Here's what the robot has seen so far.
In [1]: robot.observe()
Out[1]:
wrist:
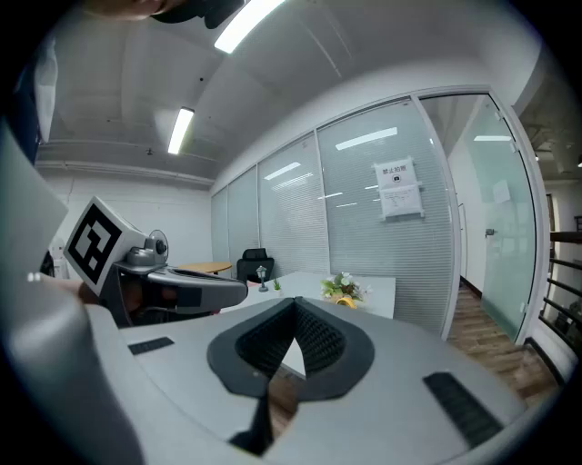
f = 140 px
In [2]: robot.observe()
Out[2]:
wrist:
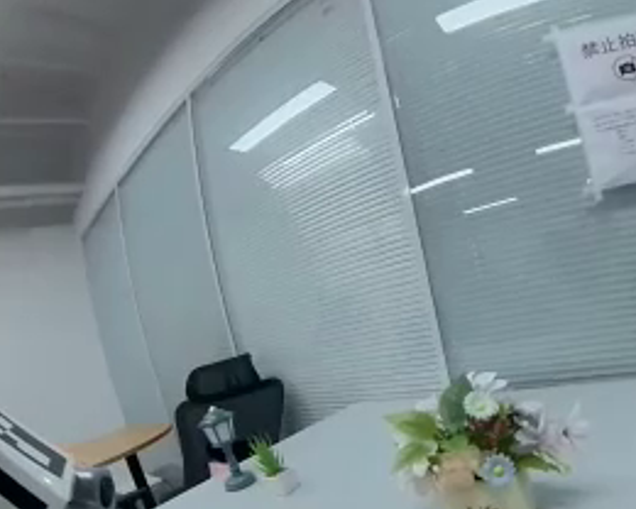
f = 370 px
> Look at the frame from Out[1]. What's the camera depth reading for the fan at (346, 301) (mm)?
426 mm.
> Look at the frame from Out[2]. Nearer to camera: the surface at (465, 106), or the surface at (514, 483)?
The surface at (514, 483).
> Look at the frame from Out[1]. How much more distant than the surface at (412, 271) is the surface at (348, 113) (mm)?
275 mm.
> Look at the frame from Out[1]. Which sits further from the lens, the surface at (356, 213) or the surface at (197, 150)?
The surface at (197, 150).
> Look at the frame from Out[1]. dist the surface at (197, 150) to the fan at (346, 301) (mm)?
4202 mm.
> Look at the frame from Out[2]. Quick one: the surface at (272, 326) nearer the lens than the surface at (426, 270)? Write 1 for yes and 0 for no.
0
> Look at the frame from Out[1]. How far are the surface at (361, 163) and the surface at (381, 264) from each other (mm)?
917 mm.
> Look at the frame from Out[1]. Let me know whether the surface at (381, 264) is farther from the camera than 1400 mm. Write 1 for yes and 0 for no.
0
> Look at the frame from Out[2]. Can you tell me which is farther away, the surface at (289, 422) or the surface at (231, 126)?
The surface at (231, 126).
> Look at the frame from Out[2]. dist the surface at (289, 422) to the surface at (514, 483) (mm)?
1392 mm.
